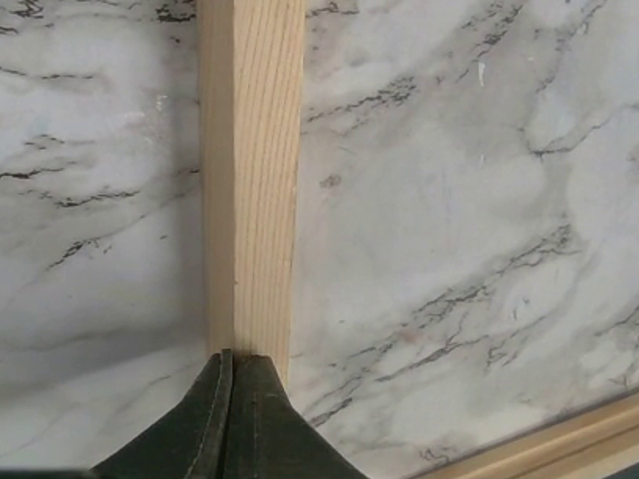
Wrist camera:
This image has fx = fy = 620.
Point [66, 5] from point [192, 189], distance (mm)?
About 46 mm apart.
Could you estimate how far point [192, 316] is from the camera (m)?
Around 0.157 m.
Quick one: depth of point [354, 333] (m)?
0.190 m.
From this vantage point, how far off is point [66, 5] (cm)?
Close to 11.5 cm.
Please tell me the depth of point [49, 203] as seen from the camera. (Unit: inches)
Point [49, 203] sits about 5.0 in away.
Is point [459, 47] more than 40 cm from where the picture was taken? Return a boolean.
false
